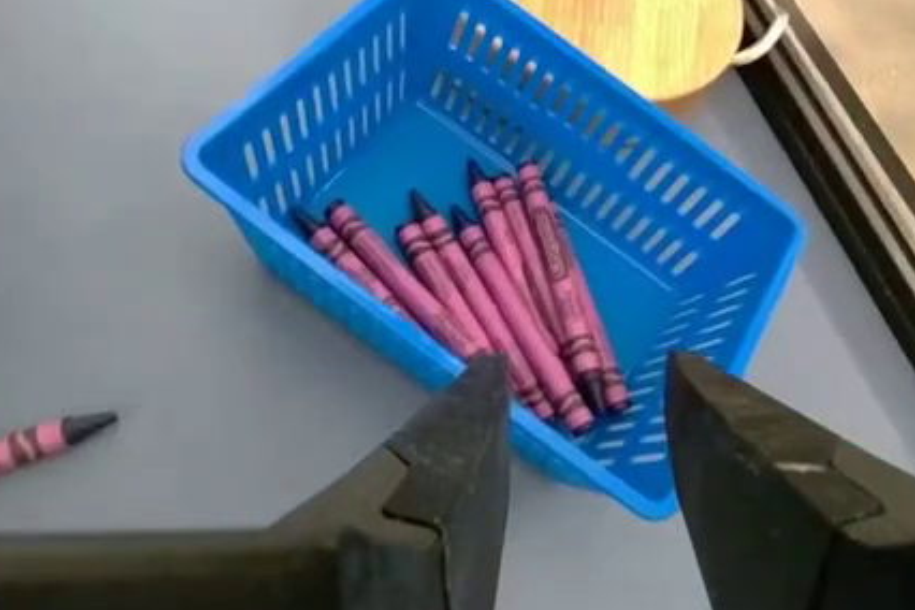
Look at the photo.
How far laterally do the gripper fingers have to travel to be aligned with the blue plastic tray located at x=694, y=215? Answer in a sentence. Centering the tool tip on the blue plastic tray located at x=694, y=215 calls for a sideways translation of 5.0 centimetres to the right.
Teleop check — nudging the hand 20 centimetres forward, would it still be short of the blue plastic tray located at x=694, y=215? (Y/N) N
